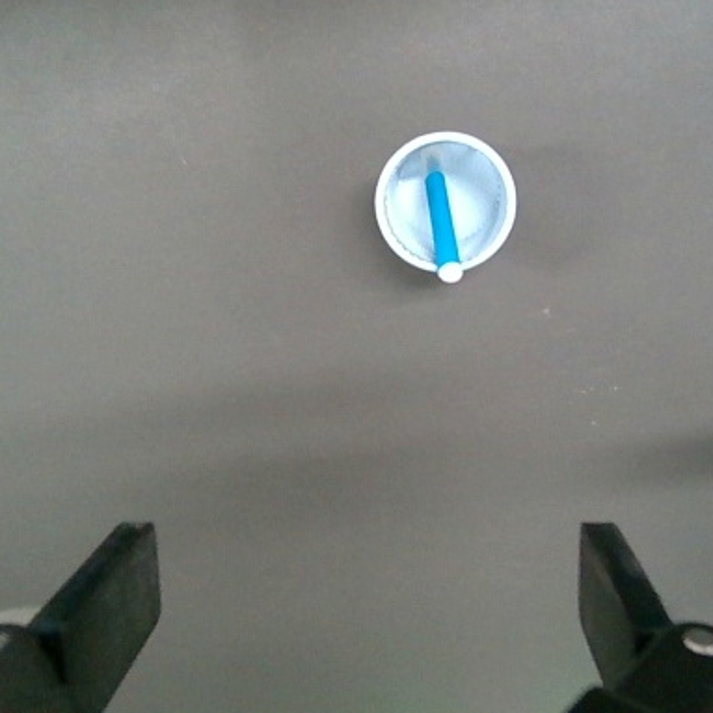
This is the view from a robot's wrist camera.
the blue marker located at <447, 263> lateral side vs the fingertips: right
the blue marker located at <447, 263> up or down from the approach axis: up
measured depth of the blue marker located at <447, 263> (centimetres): 45.7
